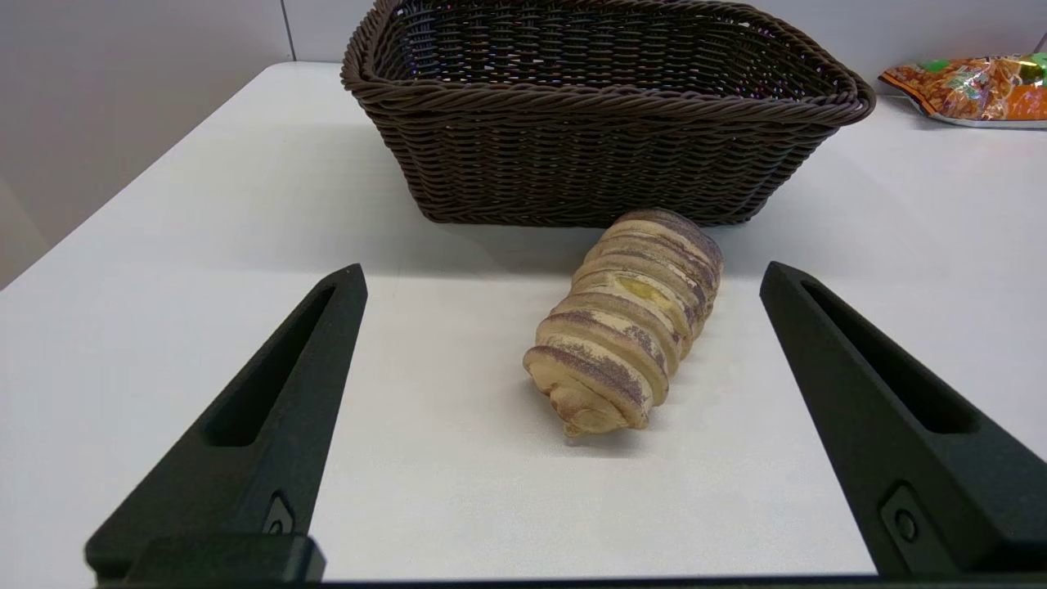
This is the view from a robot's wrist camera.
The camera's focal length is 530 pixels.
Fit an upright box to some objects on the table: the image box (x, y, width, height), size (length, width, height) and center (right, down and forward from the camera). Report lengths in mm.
beige bread roll: [524, 209, 199, 227], [132, 64, 45], [53, 12, 259] mm

